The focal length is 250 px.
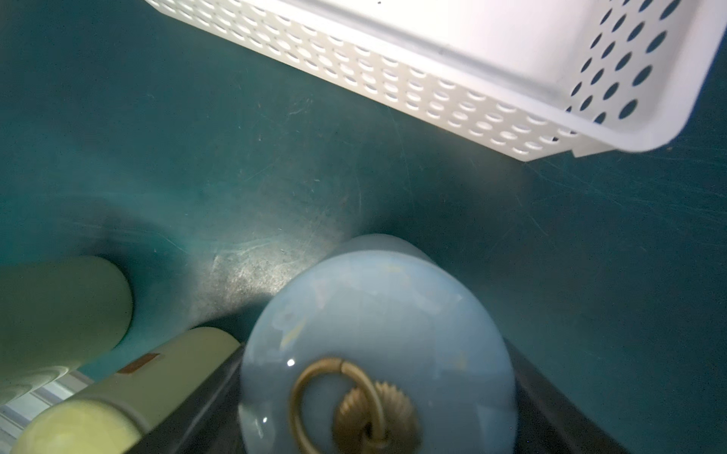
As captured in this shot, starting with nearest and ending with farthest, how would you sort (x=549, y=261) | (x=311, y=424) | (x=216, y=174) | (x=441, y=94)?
(x=311, y=424), (x=441, y=94), (x=549, y=261), (x=216, y=174)

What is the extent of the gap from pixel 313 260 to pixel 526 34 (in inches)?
8.72

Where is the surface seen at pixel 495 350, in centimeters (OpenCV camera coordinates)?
(3.7, 3.5, 7.1)

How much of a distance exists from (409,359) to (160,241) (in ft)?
0.751

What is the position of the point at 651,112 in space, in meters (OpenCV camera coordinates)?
(0.120, -0.041, 0.106)

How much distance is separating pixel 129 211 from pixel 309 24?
0.669 ft

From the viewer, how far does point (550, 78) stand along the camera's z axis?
0.184 metres

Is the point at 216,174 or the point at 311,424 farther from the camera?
the point at 216,174

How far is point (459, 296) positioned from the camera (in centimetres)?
7.3

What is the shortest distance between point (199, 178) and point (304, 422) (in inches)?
7.89

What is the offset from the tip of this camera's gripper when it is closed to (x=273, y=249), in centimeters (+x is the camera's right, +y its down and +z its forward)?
(-7.1, -2.8, 10.6)

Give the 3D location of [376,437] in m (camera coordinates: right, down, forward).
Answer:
(0.003, 0.047, 0.058)

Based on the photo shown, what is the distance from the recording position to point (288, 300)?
7.3cm

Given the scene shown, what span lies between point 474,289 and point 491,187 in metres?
0.072

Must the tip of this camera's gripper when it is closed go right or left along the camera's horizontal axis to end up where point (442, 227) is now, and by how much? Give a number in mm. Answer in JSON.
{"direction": "right", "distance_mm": 59}

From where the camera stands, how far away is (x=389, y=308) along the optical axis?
69 millimetres

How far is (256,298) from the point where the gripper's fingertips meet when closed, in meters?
0.137

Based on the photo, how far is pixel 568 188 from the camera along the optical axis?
183 millimetres

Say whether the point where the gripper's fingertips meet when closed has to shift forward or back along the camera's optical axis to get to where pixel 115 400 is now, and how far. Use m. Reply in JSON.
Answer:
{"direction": "forward", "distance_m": 0.027}

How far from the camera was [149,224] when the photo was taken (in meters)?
0.209

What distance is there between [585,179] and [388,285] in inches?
7.60

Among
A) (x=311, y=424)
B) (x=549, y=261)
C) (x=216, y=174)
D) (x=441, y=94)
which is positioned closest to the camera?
(x=311, y=424)

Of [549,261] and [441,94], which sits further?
[549,261]

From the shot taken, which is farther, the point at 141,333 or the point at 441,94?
the point at 141,333

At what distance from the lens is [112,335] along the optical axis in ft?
0.655

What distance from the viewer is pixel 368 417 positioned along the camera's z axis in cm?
6.0

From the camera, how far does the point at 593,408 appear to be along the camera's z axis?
18.1cm
